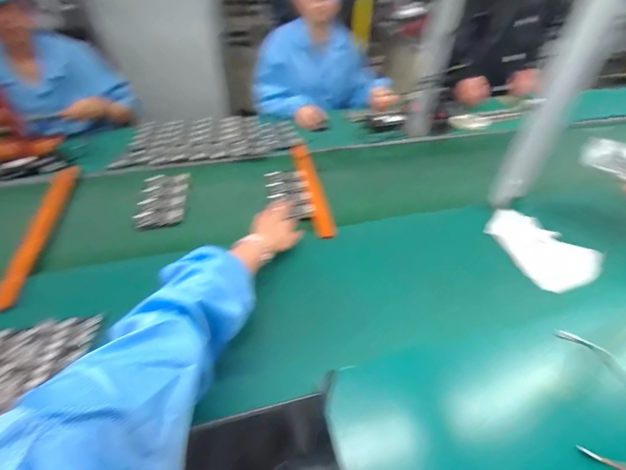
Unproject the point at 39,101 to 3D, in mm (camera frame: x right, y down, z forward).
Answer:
(-1040, -508, 1172)

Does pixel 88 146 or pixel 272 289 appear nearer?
pixel 272 289

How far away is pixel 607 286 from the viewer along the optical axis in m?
0.59

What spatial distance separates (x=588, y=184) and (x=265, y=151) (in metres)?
0.87

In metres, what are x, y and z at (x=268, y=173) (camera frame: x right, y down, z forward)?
(-0.128, -0.177, 0.897)

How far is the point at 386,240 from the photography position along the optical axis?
639 mm

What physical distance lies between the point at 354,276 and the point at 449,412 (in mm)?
293

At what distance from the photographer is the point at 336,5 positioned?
1.19m

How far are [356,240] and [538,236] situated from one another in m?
0.40

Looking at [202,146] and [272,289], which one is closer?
[272,289]

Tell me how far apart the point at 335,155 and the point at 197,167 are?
41.9 centimetres

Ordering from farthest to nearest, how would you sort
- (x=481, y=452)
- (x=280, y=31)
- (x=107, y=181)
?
(x=280, y=31) > (x=107, y=181) > (x=481, y=452)

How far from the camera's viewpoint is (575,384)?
47.5 cm

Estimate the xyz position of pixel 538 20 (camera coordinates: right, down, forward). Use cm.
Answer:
(91.4, -86.8, 125.3)

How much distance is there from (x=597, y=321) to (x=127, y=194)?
1050 millimetres

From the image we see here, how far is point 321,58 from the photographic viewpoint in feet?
4.06

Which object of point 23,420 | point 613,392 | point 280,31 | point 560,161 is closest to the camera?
point 23,420

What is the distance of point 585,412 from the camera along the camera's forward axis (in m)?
0.45

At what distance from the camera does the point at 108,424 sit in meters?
0.22

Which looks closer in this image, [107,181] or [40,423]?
[40,423]

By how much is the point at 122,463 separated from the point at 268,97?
129.9 centimetres

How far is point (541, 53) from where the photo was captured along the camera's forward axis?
1.34 m

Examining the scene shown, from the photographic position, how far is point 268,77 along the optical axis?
1.22 metres
